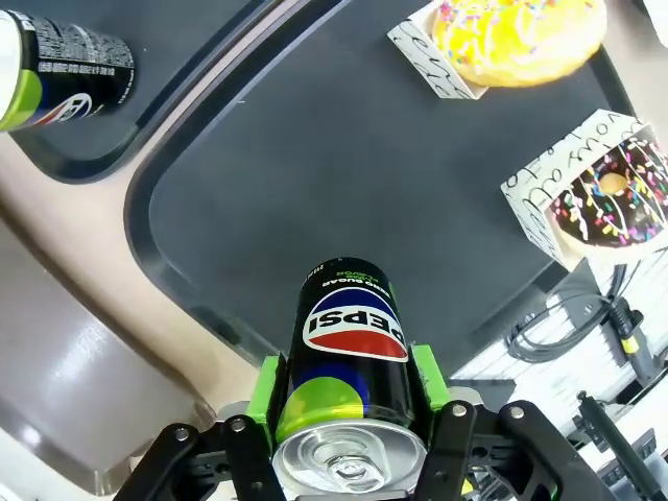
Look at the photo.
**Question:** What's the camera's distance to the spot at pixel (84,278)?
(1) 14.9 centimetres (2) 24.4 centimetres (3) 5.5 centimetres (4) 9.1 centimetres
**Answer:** (2)

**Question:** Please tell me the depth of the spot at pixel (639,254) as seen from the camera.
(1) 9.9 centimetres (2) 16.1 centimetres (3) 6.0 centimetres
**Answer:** (2)

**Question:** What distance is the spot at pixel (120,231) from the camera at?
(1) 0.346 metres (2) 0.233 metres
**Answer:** (2)

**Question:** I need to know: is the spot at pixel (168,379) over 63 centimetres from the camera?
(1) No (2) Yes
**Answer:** (1)

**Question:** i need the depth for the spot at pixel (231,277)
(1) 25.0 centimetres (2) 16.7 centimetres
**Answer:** (1)

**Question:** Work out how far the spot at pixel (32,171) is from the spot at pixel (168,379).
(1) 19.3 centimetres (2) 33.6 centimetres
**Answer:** (1)

